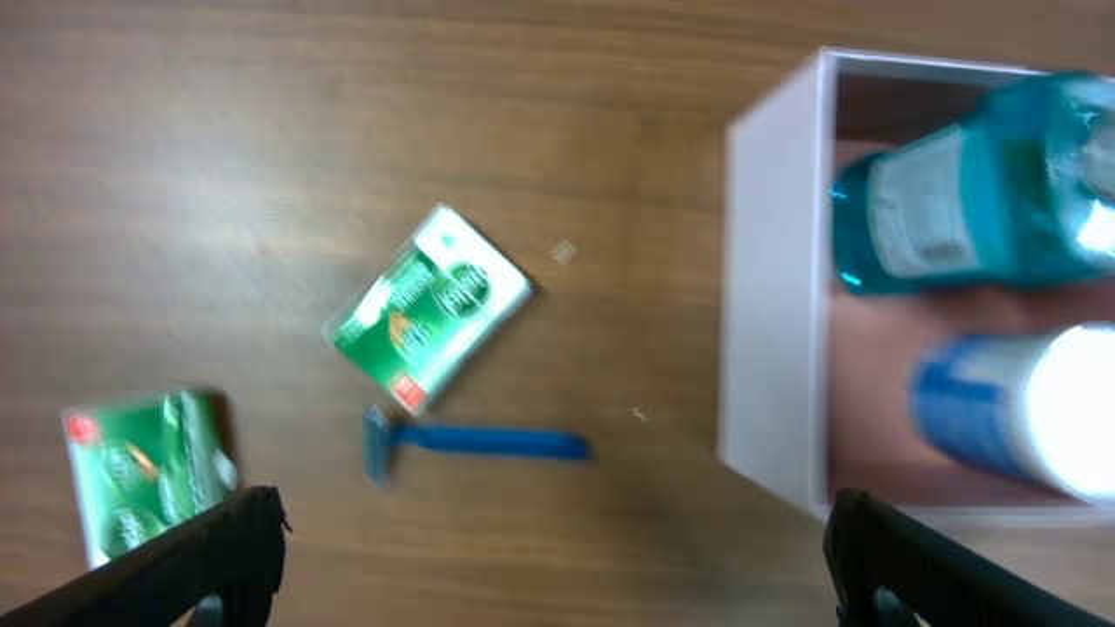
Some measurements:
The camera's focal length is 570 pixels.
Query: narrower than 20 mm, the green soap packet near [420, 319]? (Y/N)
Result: N
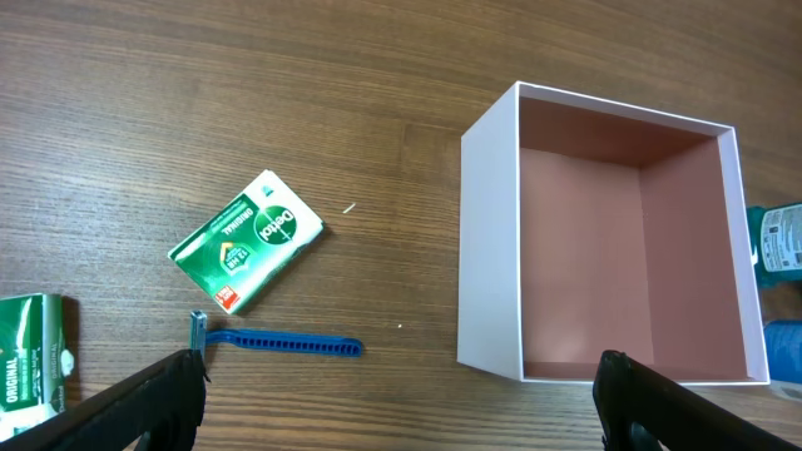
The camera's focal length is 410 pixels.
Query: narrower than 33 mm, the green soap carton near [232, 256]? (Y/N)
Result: N
